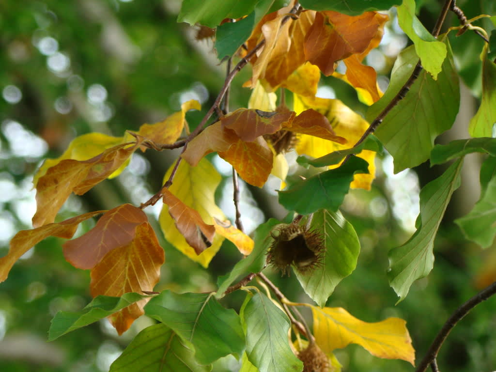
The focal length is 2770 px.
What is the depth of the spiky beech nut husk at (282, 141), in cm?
165.5
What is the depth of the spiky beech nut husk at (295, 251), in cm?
156.3
